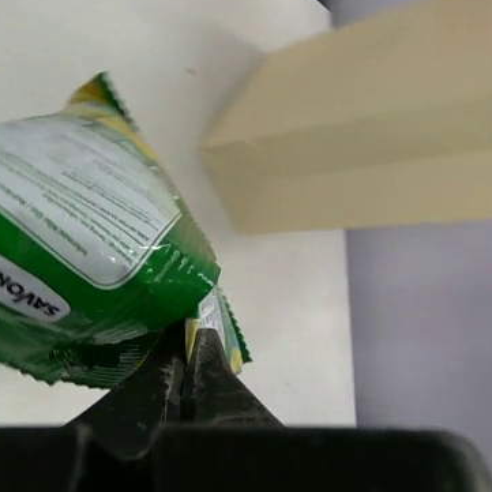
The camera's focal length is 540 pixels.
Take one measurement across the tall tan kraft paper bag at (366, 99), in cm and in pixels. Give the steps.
Actual span ≈ 19.6 cm
Edges: (360, 22), (378, 224)
Apparent span = √((378 − 360)² + (224 − 22)²) = 203 px
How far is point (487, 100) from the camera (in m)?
0.382
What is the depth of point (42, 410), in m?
0.349
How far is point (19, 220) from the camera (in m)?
0.108
